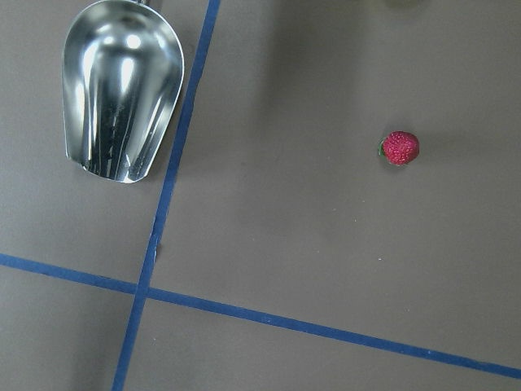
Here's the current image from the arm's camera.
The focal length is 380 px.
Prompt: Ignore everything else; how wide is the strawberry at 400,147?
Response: 3.5 centimeters

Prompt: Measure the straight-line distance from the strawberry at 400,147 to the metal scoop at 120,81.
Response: 25.5 centimeters

